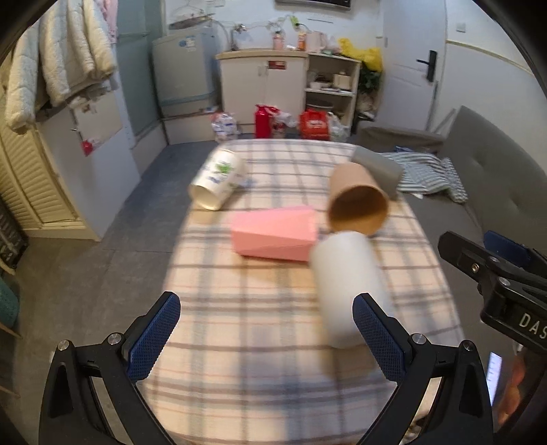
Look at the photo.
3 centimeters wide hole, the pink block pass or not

no

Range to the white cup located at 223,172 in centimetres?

30.5 centimeters.

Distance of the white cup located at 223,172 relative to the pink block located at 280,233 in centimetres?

They're about 14.5 centimeters apart.

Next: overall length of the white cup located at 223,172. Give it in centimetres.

Somewhere around 10.1 centimeters.

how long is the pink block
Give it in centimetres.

It's about 9.6 centimeters long.

